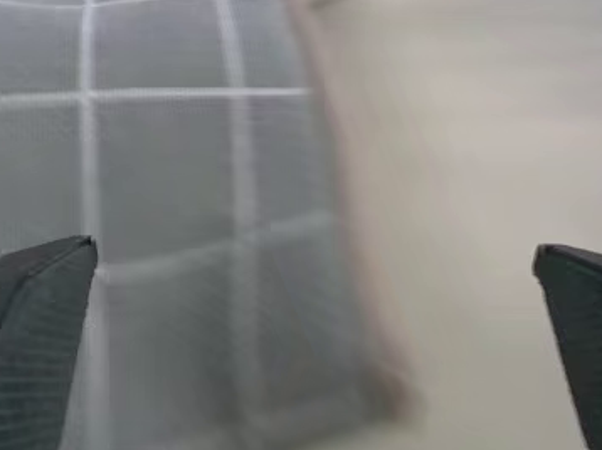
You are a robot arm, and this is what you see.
Query: Please report the distance between the lens and the pouch at (84, 156). In m, please.
Result: 0.155 m
Query: What is the distance between the camera and the spot at pixel (559, 336)? In m, please.
Result: 0.100 m
Query: In this picture, how far from the camera is the spot at pixel (313, 103)? In m, please.
Result: 0.170 m
